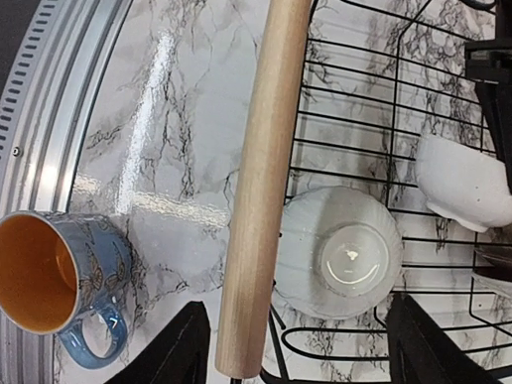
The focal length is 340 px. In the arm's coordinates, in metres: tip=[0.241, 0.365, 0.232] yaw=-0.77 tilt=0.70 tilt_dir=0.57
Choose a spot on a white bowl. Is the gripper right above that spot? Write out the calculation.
White bowl: pixel (461, 181)
Going straight down, the gripper lands at: (251, 250)
Gap right in the picture ≈ 0.132 m
Gap up in the picture ≈ 0.050 m
Picture right, in the arm's axes = (cos(yaw), sin(yaw)) = (cos(-0.77), sin(-0.77)) = (0.718, -0.696)
Picture up, in the arm's axes = (-sin(yaw), cos(yaw)) = (0.696, 0.718)
Move = gap right · picture right + gap up · picture up = 0.132 · (0.718, -0.696) + 0.050 · (0.696, 0.718) = (0.130, -0.056) m
Target = tip + move = (0.241, 0.365) + (0.130, -0.056) = (0.371, 0.309) m
Length of the move = √(0.130² + (-0.056)²) = 0.142 m
Lined up (within 0.02 m)? 0.142 ≥ 0.02, so no
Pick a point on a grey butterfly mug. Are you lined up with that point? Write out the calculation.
Grey butterfly mug: pixel (58, 266)
Going straight down, the gripper lands at: (251, 250)
Gap right in the picture ≈ -0.186 m
Gap up in the picture ≈ -0.025 m
Picture right, in the arm's axes = (cos(yaw), sin(yaw)) = (cos(-0.77), sin(-0.77)) = (0.718, -0.696)
Picture up, in the arm's axes = (-sin(yaw), cos(yaw)) = (0.696, 0.718)
Move = gap right · picture right + gap up · picture up = -0.186 · (0.718, -0.696) + (-0.025) · (0.696, 0.718) = (-0.151, 0.112) m
Target = tip + move = (0.241, 0.365) + (-0.151, 0.112) = (0.090, 0.477) m
Length of the move = √((-0.151)² + 0.112²) = 0.188 m
Lined up (within 0.02 m)? 0.188 ≥ 0.02, so no
